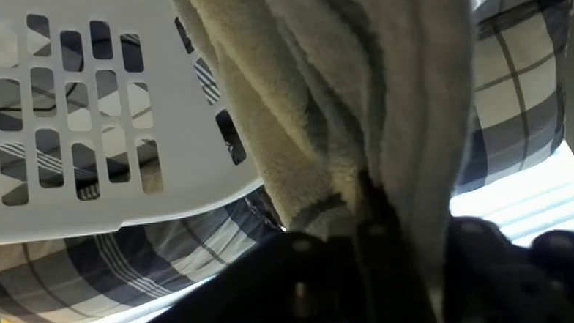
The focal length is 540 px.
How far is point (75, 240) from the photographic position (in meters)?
1.005

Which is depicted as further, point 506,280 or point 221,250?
point 221,250

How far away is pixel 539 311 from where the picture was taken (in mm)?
92

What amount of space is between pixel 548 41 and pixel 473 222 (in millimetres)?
870

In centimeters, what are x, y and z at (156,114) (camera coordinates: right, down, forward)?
(-14.3, -5.2, 59.0)

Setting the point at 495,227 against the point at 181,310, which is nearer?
the point at 181,310

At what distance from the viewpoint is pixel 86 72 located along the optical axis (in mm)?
573

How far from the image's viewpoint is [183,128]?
0.580 meters

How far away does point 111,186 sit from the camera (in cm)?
55.2

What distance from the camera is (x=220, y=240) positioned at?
1.105 metres

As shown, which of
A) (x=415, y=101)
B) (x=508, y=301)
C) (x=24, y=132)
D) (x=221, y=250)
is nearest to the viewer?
(x=508, y=301)

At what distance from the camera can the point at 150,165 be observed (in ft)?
1.956

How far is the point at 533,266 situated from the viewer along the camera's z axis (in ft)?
0.347

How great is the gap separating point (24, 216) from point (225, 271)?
0.450 metres

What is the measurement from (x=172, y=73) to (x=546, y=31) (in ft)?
2.070

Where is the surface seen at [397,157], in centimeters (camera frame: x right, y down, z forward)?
(2.7, -0.1, 13.0)

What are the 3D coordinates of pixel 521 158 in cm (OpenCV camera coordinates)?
(43.4, -0.6, 98.4)

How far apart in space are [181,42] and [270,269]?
1.743 feet

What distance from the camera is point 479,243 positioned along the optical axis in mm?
123

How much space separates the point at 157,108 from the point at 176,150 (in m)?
0.056

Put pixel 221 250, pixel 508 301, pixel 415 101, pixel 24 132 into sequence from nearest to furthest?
1. pixel 508 301
2. pixel 415 101
3. pixel 24 132
4. pixel 221 250

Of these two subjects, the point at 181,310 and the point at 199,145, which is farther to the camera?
the point at 199,145

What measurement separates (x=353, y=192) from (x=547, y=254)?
50mm
